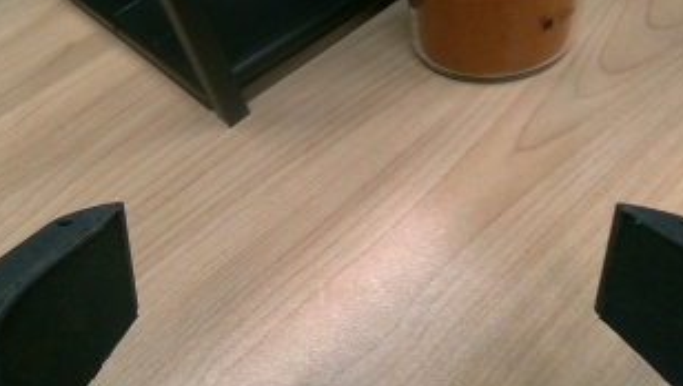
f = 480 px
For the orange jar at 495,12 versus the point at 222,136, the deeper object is the point at 222,136.
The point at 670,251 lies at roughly 8 centimetres from the camera.
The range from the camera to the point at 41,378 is 6 centimetres.
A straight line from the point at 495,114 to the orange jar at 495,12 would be 4 centimetres long.
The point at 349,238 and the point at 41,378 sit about 10 centimetres from each other.
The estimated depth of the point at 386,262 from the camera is 15 centimetres.
